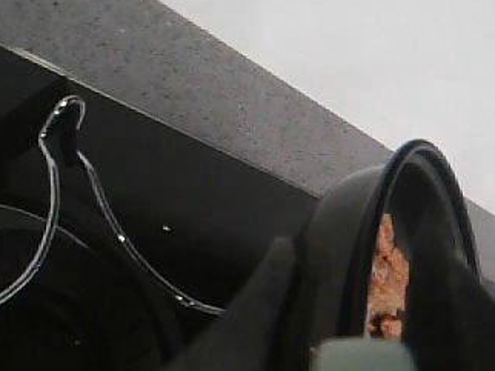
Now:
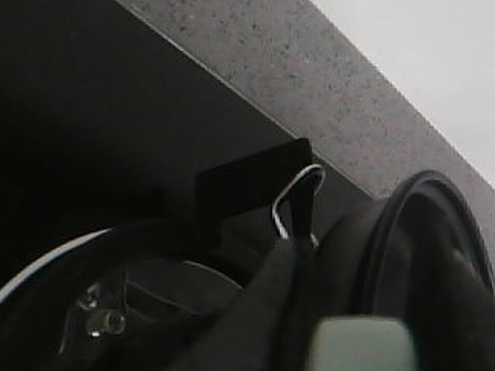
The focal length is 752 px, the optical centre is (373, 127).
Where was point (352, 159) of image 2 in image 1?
[185, 112]
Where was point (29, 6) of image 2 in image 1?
out of view
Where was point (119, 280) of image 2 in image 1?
out of view
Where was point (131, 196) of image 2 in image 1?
out of view
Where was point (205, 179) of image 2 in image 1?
out of view
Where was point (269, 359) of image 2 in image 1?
on the gripper
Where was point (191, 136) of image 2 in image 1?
out of view
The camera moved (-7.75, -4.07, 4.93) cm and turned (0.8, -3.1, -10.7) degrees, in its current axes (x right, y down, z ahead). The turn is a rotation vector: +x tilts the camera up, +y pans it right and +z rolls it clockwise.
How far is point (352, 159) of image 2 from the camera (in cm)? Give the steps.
Match in image 1: (185, 112)
Lens distortion: small
With the camera's turn undone = (185, 112) rotated by (-0.8, 3.1, 10.7) degrees = (233, 92)
Parallax in x = 233 - 352 = -119 px
Pixels from centre = 233 - 373 = -140 px
Depth = (focal length * move right - pixels from centre * move ahead) / parallax = (752 * (-7.75) - (-140) * 4.93) / (-119) = (-5828 - (-690.2)) / (-119) = -5137.8 / (-119) = 43.2 cm
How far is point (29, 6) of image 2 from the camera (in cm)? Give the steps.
Match in image 1: out of view, so can't triangulate
Estimated depth: about 25.7 cm
